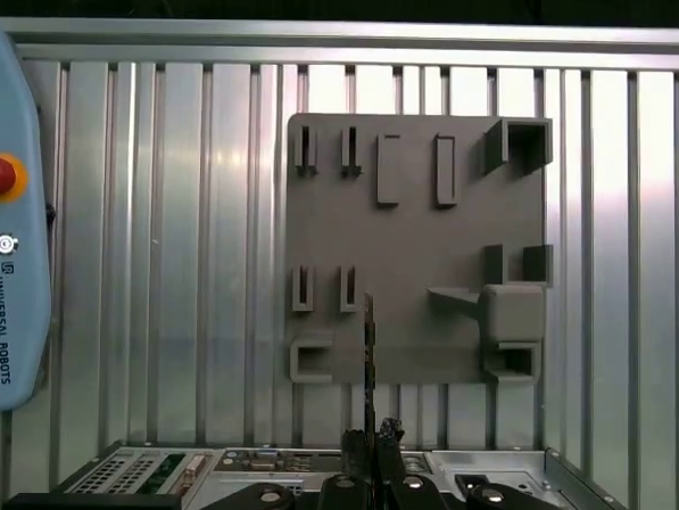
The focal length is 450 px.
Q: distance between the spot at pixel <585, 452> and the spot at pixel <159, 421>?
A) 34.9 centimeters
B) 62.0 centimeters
A
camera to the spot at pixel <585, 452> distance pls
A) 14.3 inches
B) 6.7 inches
A
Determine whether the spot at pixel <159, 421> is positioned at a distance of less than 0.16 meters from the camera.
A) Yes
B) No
B
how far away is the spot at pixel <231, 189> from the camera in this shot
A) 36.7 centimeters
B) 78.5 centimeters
A
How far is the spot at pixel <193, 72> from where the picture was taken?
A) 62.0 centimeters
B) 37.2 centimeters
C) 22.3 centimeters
B
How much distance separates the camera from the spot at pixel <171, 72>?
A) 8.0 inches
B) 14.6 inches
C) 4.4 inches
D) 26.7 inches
B
